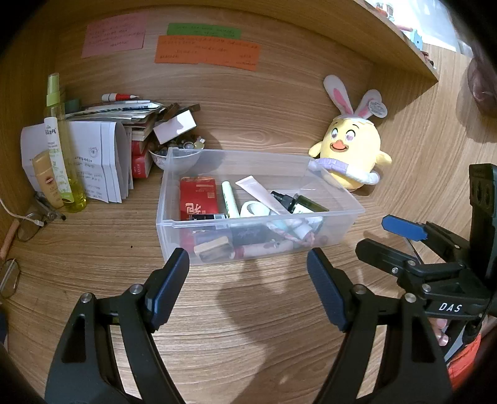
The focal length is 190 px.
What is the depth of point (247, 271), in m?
0.215
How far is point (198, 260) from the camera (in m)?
0.198
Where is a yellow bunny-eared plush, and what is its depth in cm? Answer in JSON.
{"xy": [351, 140], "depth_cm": 35.1}
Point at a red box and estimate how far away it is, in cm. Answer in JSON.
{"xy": [197, 191], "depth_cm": 27.3}
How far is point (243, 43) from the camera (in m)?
0.286
